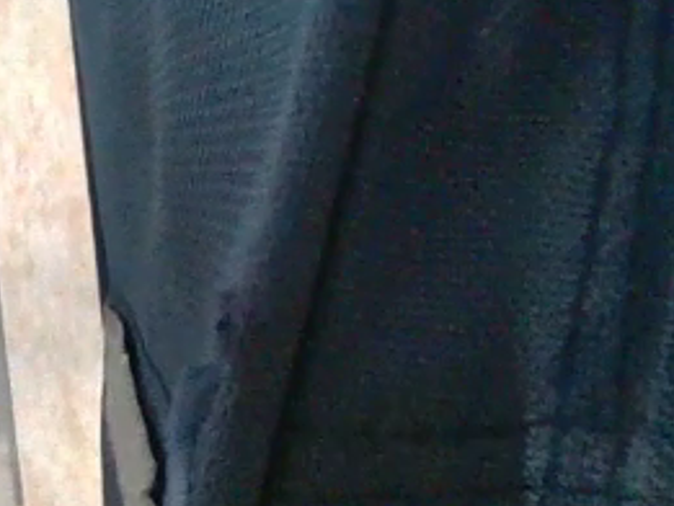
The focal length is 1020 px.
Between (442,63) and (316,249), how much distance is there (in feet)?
0.061

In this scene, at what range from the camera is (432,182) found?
0.275 feet

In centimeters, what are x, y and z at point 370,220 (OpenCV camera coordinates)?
(0.2, -0.3, 8.1)

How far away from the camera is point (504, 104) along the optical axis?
0.285ft

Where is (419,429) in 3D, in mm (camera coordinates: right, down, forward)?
(6, 14, 85)

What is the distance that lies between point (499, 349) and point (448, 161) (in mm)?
17

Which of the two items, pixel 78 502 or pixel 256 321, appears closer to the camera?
pixel 256 321

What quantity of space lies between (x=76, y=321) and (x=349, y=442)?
0.491 metres

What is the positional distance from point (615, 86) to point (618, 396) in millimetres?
26

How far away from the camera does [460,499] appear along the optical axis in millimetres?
87

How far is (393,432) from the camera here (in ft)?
0.275

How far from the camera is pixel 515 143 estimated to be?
0.088 metres

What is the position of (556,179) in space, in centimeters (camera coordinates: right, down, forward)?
(1.8, -0.6, 8.9)

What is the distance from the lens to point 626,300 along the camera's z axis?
9.0cm

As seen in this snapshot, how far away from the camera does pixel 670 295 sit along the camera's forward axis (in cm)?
9.0

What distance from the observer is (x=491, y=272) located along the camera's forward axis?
88 mm

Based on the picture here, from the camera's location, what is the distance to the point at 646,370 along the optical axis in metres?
0.090

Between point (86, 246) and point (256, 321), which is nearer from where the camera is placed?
point (256, 321)
